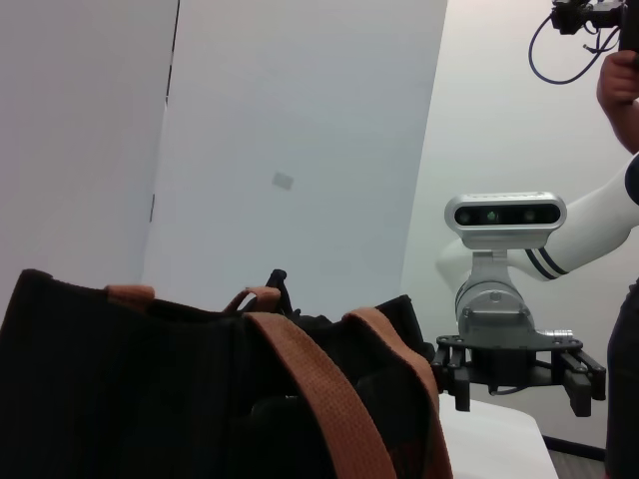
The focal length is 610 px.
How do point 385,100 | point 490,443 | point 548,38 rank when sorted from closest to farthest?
1. point 490,443
2. point 385,100
3. point 548,38

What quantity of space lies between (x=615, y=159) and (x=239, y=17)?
1.802 metres

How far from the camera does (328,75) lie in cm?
91.7

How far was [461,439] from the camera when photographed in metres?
0.677

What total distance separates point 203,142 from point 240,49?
5.96 inches

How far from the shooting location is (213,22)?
3.044 feet

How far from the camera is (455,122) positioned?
2.331 m

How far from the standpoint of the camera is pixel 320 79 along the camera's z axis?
919 mm

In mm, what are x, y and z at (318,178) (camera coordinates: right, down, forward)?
(8, -99, 933)

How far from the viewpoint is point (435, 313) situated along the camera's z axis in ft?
7.912

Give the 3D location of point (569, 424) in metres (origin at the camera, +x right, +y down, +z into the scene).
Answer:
(1.107, 0.788, 2.652)

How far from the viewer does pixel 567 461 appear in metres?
2.545

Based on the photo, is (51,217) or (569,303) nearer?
(51,217)

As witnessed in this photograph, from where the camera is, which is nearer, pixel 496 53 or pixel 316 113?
pixel 316 113

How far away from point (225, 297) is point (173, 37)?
406 mm

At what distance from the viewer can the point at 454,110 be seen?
7.638 ft

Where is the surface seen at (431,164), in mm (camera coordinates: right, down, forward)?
(461, -304, 2362)

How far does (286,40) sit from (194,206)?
29.0 cm

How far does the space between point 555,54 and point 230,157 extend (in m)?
1.738

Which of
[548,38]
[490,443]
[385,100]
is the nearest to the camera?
[490,443]

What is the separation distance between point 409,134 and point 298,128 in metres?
0.169

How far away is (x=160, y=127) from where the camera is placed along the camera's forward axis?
93.7 cm
